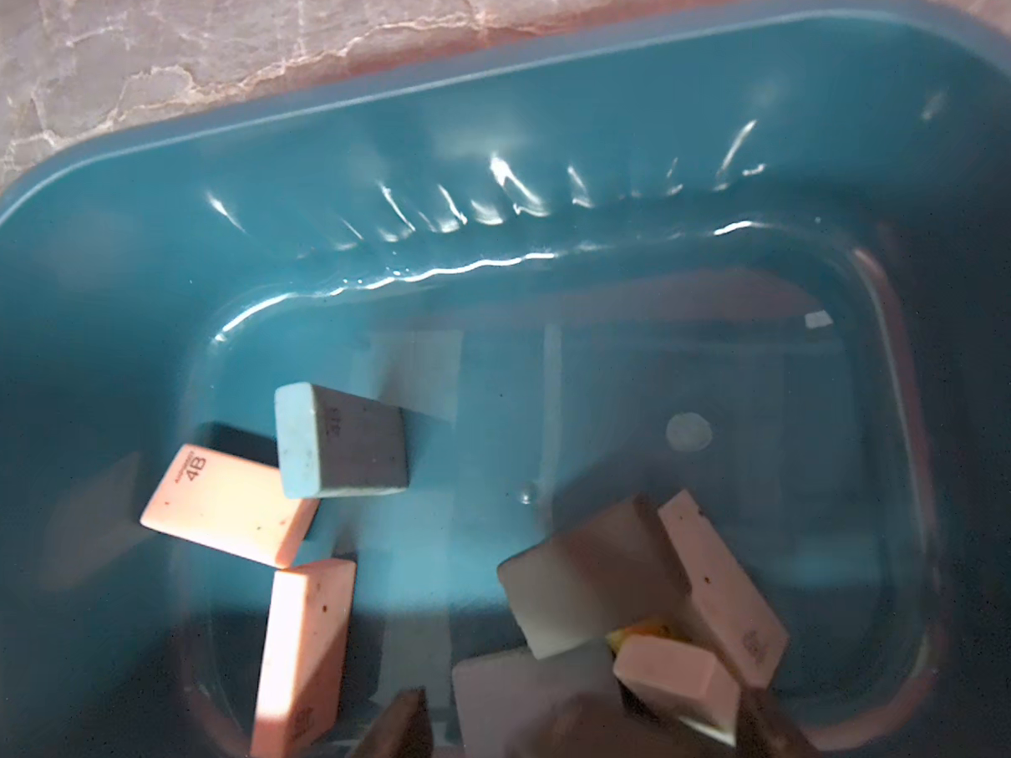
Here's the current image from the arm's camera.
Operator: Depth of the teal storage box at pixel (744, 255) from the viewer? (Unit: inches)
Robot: Somewhere near 6.4 inches.
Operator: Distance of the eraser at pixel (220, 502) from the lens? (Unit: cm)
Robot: Approximately 16.5 centimetres.
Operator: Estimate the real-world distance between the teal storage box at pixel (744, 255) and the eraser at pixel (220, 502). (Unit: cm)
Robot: I'd say 16.7 centimetres.
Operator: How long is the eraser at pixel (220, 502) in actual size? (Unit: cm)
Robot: It's about 4.7 centimetres long.
